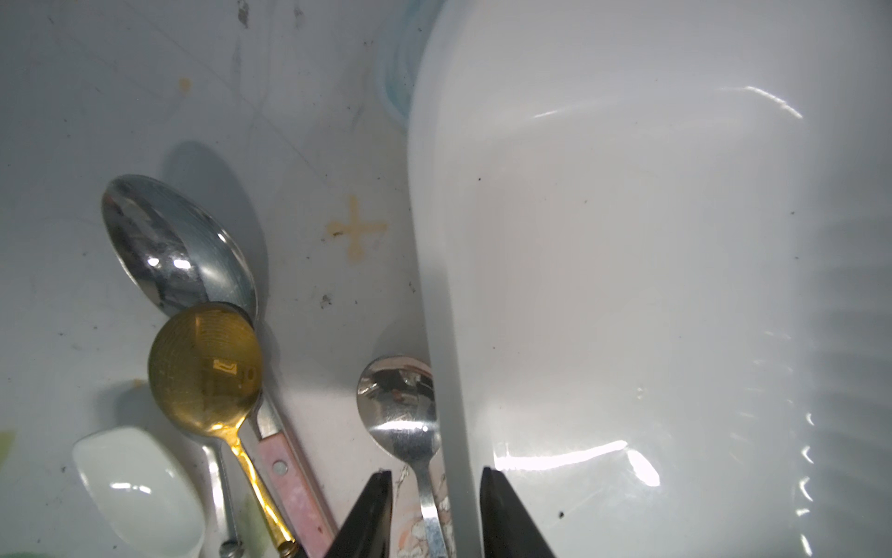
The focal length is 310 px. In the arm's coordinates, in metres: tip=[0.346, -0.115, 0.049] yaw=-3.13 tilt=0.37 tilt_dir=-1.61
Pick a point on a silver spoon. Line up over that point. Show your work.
Silver spoon: pixel (395, 390)
Going straight down, the gripper lands at: (437, 433)
Gap right in the image: about -0.015 m
Gap up in the image: about 0.017 m
Image right, in the arm's axes = (cos(yaw), sin(yaw)) = (cos(-3.13), sin(-3.13)) = (-1.000, -0.012)
Image up, in the arm's axes = (-sin(yaw), cos(yaw)) = (0.012, -1.000)
Move = gap right * image right + gap up * image up = -0.015 * (-1.000, -0.012) + 0.017 * (0.012, -1.000) = (0.015, -0.017) m
Goal = tip + move = (0.346, -0.115) + (0.015, -0.017) = (0.361, -0.132) m
Distance to move = sqrt(0.015^2 + (-0.017)^2) = 0.023 m
Lined up to begin with (within 0.02 m)? 0.023 >= 0.02, so no
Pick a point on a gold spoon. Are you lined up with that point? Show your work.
Gold spoon: pixel (206, 359)
Going straight down, the gripper lands at: (437, 433)
Gap right in the image: about -0.086 m
Gap up in the image: about 0.025 m
Image right, in the arm's axes = (cos(yaw), sin(yaw)) = (cos(-3.13), sin(-3.13)) = (-1.000, -0.012)
Image up, in the arm's axes = (-sin(yaw), cos(yaw)) = (0.012, -1.000)
Move = gap right * image right + gap up * image up = -0.086 * (-1.000, -0.012) + 0.025 * (0.012, -1.000) = (0.086, -0.024) m
Goal = tip + move = (0.346, -0.115) + (0.086, -0.024) = (0.432, -0.139) m
Distance to move = sqrt(0.086^2 + (-0.024)^2) = 0.089 m
Lined up (within 0.02 m)? 0.089 >= 0.02, so no
